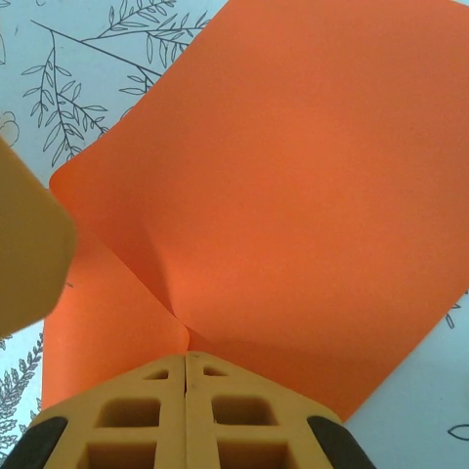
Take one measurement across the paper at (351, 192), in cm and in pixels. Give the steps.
True size ≈ 9.8 cm
Opposite edges: (199, 37), (457, 299)
Size in pixels = √((457 − 199)² + (299 − 37)²) = 368 px
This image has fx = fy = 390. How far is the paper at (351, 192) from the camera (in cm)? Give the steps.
Distance from the camera = focal length × true size / size in pixels = 390 × 9.8 / 368 = 10.4 cm
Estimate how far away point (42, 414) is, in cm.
6.5
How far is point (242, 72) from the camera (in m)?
0.110
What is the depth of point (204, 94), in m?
0.112
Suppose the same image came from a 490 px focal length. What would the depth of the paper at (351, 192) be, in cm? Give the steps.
Distance from the camera = focal length × true size / size in pixels = 490 × 9.8 / 368 = 13.0 cm
